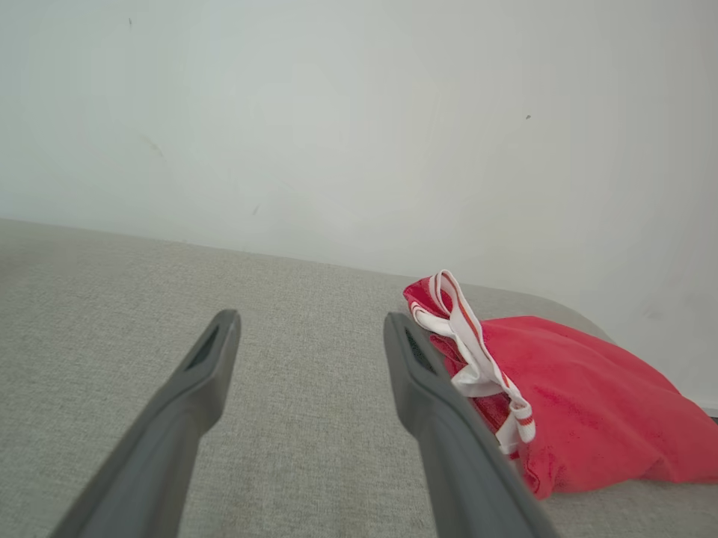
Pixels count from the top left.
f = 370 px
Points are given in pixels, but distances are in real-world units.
From the spot at pixel (622,314) to the spot at pixel (112,102) it is 913 millimetres.
The vector from the spot at pixel (410,467) to the spot at pixel (565,180) has a length of 534 millimetres.
Straight-line distance, the spot at pixel (631,208) to the spot at pixel (165,430): 722 millimetres.
In camera coordinates, the spot at pixel (565,180) has a depth of 589 millimetres.
The spot at pixel (631,208) sits 610 millimetres from the camera.
Relative to the camera, the spot at pixel (112,102) sits at a depth of 517 millimetres.
Of the spot at pixel (16,244) and the spot at pixel (622,314), nearest the camera position is the spot at pixel (16,244).
In this photo, of the spot at pixel (410,467) and the spot at pixel (165,430), the more distant one is the spot at pixel (410,467).
